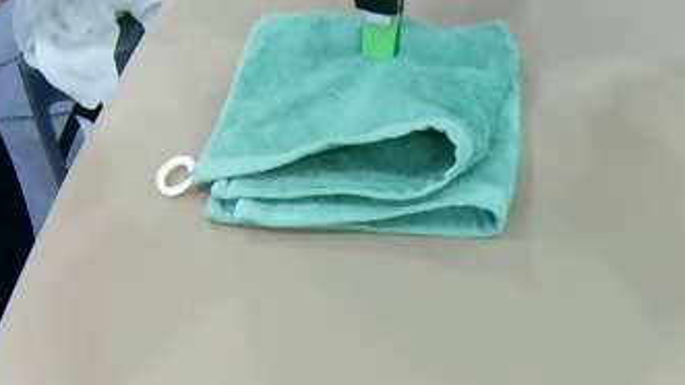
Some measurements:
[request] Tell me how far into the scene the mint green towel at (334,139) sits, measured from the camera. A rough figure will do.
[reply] 43 centimetres.
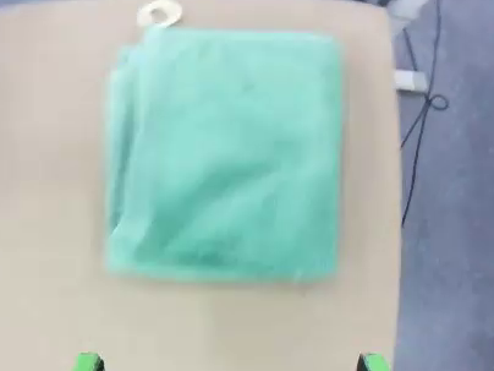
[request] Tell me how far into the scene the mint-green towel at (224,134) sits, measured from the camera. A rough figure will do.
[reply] 30 centimetres.
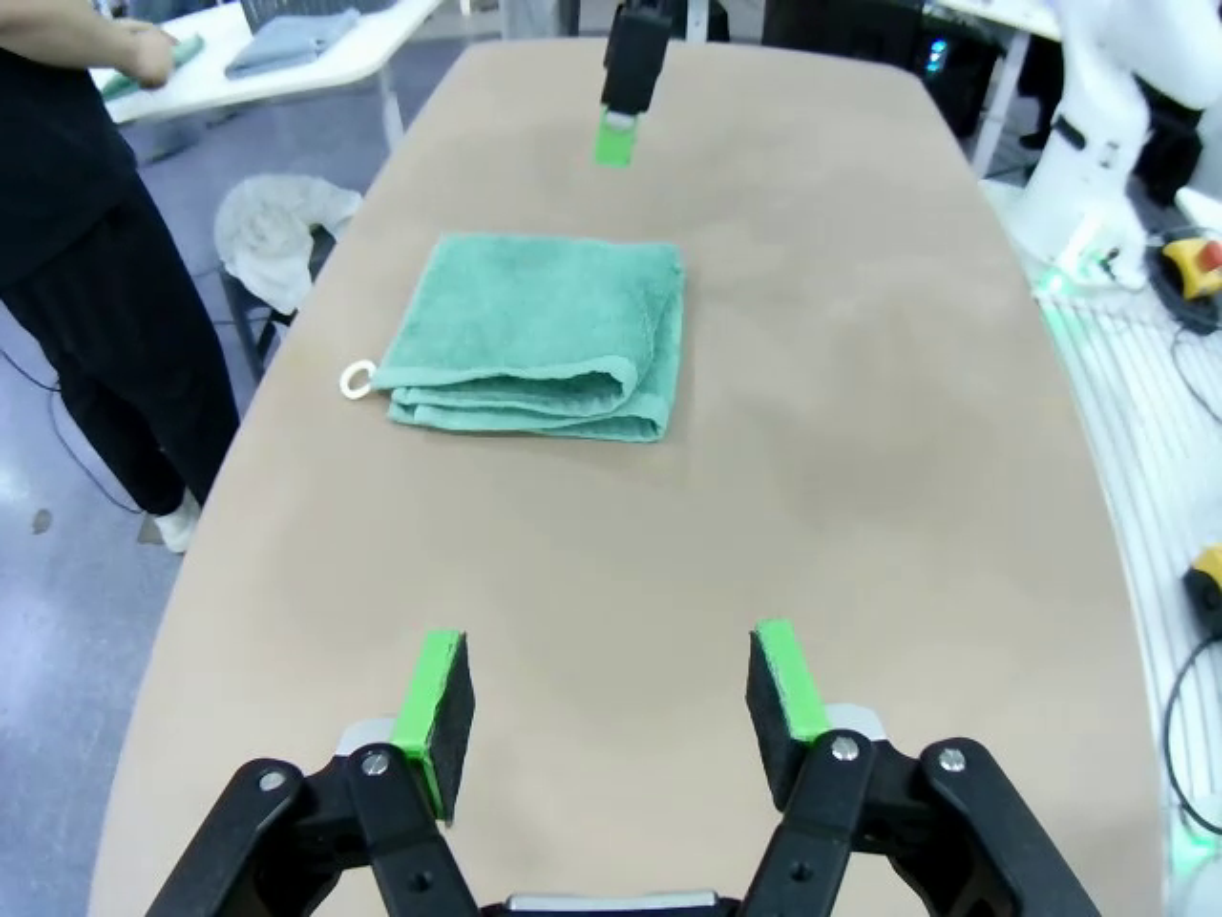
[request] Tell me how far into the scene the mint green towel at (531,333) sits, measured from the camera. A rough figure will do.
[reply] 47 centimetres.
